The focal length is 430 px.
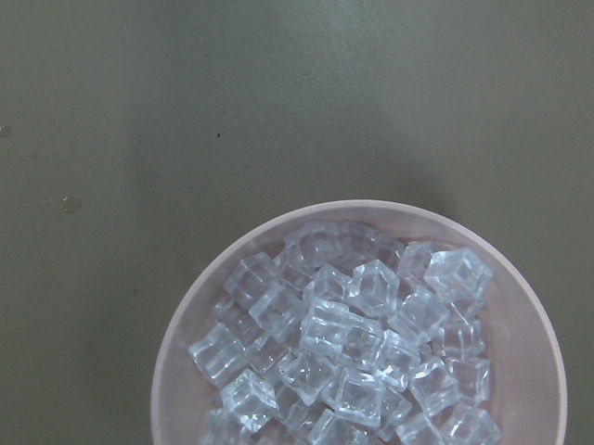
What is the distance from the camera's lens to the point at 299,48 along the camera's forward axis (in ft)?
0.98

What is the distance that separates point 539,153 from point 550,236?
0.196ft

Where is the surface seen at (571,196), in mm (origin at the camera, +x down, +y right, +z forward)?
(-18, 194, 304)

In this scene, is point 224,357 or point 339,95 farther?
point 339,95

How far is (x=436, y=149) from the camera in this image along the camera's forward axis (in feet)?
0.99

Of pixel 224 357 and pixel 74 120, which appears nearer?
pixel 224 357

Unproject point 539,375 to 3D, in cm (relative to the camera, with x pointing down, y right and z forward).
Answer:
(8.0, 12.4, 21.9)

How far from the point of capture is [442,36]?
0.30 metres

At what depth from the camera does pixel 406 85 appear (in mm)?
300

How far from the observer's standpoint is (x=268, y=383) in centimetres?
24.6

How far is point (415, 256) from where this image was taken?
24.3 cm

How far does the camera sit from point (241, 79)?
0.981 ft

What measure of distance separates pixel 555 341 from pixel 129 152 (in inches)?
11.01

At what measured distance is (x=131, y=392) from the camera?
30.1 cm

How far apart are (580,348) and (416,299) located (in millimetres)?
159

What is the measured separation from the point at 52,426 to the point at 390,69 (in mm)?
346

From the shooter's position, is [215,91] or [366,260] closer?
[366,260]

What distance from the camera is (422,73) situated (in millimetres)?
300

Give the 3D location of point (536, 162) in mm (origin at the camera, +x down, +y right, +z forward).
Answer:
(-41, 169, 303)

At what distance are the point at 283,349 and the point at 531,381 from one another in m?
0.13

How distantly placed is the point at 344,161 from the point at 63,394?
0.26 m
